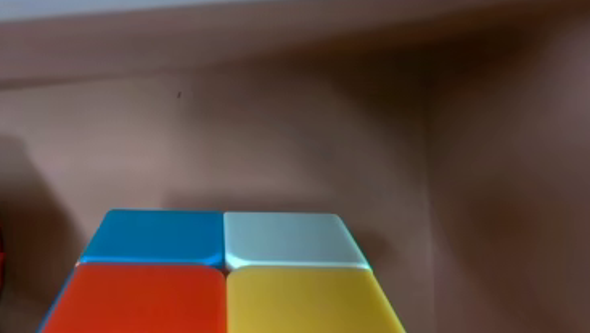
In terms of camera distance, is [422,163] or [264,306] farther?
[422,163]

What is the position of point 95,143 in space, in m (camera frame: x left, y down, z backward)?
(0.052, -0.006, -0.131)

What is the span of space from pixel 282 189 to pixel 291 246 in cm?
4.6

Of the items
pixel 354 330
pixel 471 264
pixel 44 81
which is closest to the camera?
pixel 354 330

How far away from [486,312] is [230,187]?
3.02 inches

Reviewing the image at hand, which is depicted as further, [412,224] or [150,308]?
[412,224]

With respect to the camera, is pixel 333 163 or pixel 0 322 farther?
pixel 333 163

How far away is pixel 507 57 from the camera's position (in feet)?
0.419

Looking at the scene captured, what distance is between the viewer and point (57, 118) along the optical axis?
0.127m

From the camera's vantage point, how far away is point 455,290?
0.517 feet

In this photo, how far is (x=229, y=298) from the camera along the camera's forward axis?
8.4cm

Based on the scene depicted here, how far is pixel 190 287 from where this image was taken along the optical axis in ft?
0.280

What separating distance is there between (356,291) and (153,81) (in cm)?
7.8

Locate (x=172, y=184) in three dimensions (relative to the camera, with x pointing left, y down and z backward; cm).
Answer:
(3.3, 0.5, -13.8)

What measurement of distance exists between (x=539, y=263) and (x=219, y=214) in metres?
0.075

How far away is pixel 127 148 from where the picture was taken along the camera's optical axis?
13.3 cm

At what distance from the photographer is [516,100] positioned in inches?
5.03

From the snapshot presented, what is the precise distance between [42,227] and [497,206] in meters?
0.116

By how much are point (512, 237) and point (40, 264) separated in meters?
0.119

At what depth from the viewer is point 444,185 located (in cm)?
15.8

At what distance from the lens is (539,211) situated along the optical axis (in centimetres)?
12.6

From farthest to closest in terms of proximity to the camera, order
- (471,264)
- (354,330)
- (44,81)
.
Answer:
(471,264)
(44,81)
(354,330)

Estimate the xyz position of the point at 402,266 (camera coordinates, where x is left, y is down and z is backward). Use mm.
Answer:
(-32, 30, -163)
